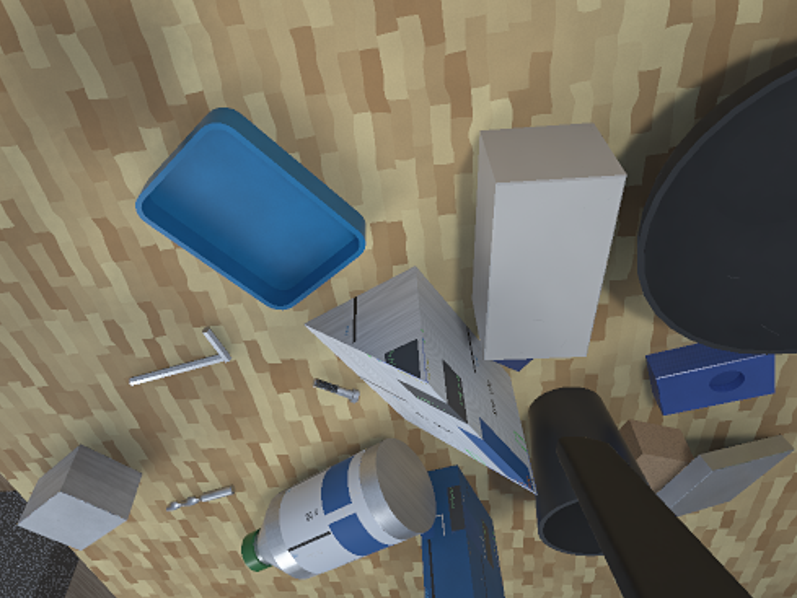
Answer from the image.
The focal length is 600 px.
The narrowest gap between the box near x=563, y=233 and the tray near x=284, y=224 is 2.3 inches.
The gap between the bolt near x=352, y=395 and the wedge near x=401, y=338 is 0.3 inches.
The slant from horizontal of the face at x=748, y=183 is 0°.
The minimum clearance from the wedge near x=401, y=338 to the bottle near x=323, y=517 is 0.8 inches.
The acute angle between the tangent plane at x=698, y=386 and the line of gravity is 90°.
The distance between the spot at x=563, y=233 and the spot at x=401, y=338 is 3.7 inches.
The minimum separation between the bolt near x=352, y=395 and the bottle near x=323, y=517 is 1.6 inches.
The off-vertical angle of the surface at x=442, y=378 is 0°.
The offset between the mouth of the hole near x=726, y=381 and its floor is 0.2 inches.
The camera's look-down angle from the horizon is 47°.
